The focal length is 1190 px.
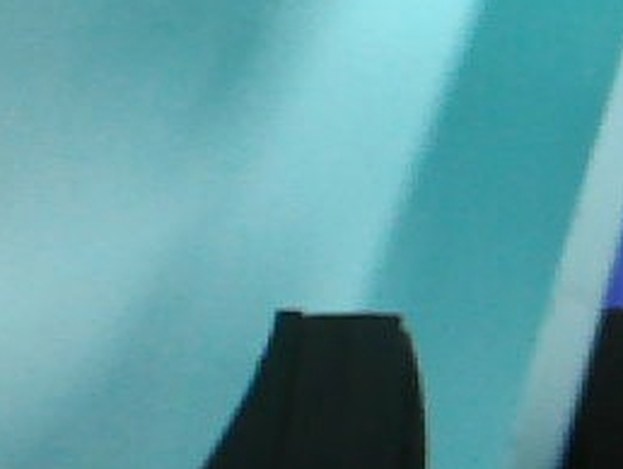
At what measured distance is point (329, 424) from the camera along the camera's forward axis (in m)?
0.100

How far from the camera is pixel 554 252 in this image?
219mm

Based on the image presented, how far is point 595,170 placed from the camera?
132mm

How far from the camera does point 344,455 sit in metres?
0.097

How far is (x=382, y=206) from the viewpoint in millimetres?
213

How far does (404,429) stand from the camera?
0.100 metres

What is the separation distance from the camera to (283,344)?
4.39 inches

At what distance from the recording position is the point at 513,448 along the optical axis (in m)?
0.104

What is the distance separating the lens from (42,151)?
22.5 centimetres
